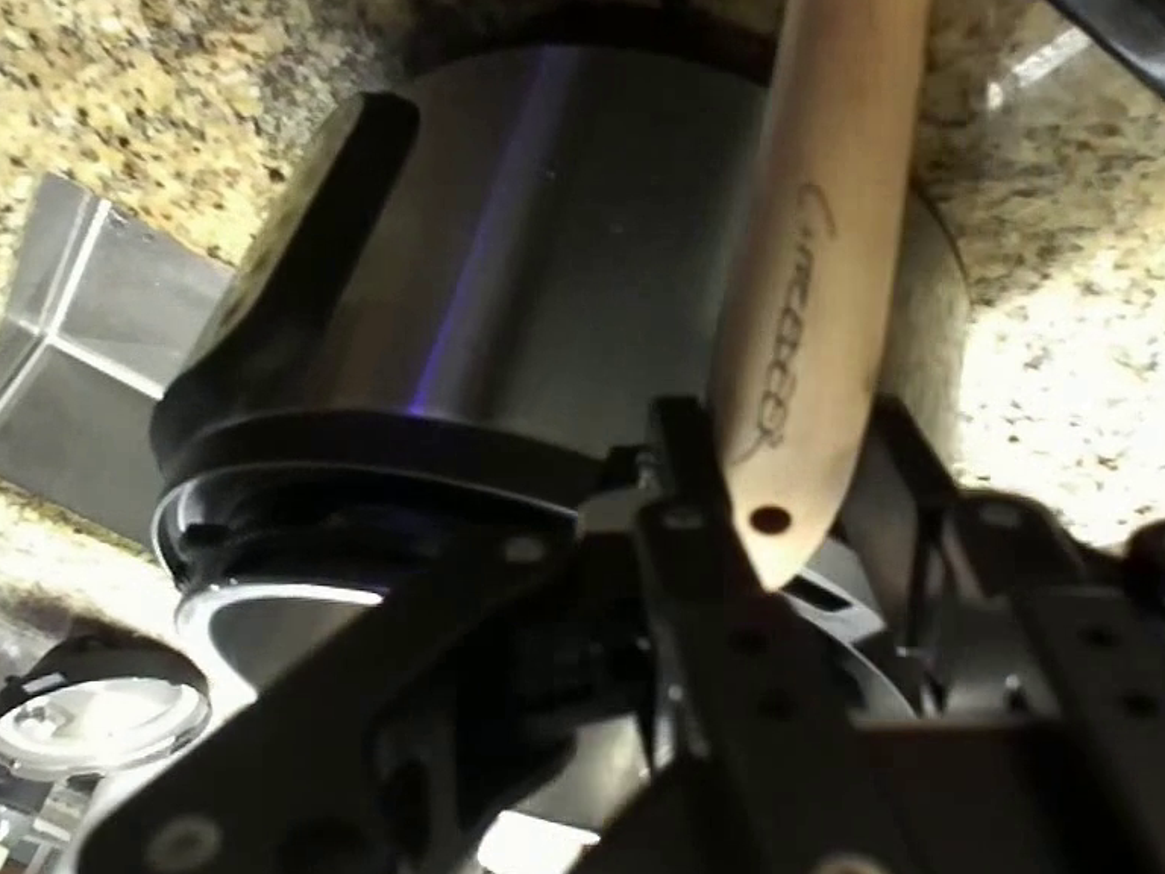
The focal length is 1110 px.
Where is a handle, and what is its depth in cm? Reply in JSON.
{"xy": [803, 311], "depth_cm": 14.9}
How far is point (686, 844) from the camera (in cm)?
8.3
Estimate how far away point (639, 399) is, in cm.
26.6
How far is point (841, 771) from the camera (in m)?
0.079
